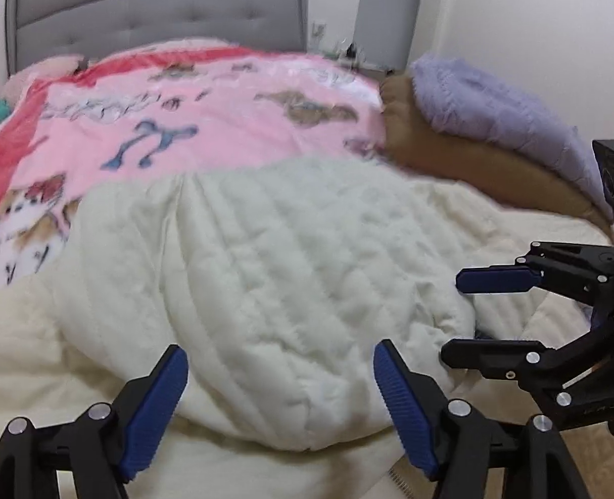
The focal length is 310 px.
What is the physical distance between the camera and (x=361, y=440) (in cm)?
13.4

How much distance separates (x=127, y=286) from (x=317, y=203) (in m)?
0.127

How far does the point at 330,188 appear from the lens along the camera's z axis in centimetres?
22.4

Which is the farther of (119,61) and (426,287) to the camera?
(119,61)

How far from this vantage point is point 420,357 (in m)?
0.141

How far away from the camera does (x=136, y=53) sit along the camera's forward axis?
0.879m

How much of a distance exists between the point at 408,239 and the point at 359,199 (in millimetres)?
46

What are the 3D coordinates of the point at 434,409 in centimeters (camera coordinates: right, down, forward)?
(3.6, 4.2, 7.2)

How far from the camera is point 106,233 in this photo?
161mm

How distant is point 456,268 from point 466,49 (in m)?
2.717

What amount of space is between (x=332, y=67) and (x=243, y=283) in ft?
4.047

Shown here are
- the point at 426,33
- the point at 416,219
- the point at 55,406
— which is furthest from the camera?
the point at 426,33

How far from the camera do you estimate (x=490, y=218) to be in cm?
28.6

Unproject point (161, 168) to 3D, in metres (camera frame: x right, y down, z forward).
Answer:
(-0.190, -0.111, 0.373)

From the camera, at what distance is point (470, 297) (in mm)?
194

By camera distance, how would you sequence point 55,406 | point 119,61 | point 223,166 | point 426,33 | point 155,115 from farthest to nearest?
point 426,33, point 119,61, point 155,115, point 223,166, point 55,406

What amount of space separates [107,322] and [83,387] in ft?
0.137

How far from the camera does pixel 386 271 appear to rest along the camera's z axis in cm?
16.9

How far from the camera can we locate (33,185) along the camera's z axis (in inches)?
12.45

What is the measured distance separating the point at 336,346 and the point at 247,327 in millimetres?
41

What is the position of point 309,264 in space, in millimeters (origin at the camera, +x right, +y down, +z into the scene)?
(1, 8, 164)

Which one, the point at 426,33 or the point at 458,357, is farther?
the point at 426,33

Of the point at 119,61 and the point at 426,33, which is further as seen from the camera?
the point at 426,33
